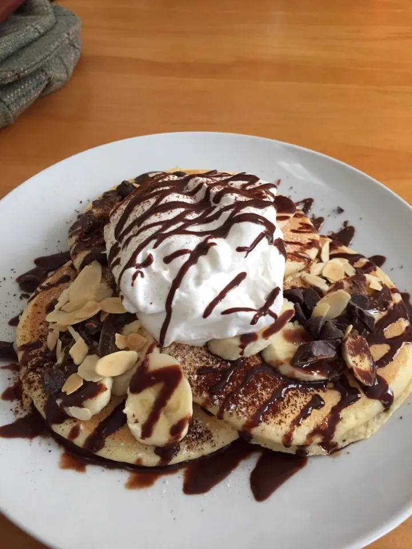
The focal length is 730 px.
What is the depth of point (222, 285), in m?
0.39
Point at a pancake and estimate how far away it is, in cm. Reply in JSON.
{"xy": [112, 414], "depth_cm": 39.9}
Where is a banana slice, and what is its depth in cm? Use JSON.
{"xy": [158, 402], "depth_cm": 38.5}
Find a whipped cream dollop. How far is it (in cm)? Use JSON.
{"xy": [198, 255], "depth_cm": 39.0}
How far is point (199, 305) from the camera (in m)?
0.38
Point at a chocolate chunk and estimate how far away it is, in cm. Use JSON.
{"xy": [313, 353], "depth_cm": 39.0}
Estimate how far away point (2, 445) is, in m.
0.39
